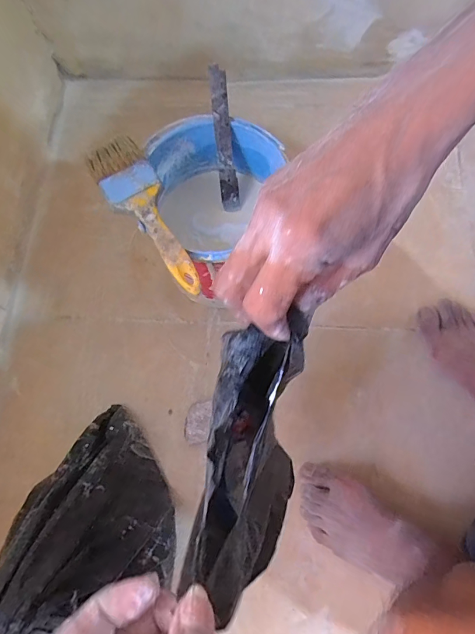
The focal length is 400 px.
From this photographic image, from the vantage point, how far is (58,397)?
56.7 centimetres

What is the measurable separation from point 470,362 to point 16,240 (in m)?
0.678

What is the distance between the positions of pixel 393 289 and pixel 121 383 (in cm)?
42.4

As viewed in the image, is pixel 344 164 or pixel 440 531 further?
pixel 440 531

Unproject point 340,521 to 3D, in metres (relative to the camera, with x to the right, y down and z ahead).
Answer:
(0.123, 0.244, 0.473)

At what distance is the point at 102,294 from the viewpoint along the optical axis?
2.002 feet

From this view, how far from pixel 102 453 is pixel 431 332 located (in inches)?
18.02

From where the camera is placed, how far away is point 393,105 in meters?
0.180

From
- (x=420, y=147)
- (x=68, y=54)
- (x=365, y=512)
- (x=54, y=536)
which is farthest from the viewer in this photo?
(x=68, y=54)

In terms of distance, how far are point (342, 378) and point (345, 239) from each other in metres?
0.417

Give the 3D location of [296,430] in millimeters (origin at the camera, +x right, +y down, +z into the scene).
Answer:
(84, 162, 564)

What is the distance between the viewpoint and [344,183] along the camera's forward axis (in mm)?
178

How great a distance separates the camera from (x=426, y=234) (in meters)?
0.640

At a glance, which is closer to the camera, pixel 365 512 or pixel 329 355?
pixel 365 512

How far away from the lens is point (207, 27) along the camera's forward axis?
0.644 m

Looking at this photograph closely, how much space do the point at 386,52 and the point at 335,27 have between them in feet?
0.324

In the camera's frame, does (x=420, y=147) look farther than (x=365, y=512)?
No

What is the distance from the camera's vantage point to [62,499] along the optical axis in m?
0.403

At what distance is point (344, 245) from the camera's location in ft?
0.595

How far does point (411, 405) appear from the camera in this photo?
541mm

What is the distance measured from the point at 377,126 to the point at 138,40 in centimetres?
66.1

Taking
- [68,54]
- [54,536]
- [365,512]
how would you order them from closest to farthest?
[54,536] → [365,512] → [68,54]

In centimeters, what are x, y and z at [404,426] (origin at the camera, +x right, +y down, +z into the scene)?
(22.9, 15.0, 54.1)
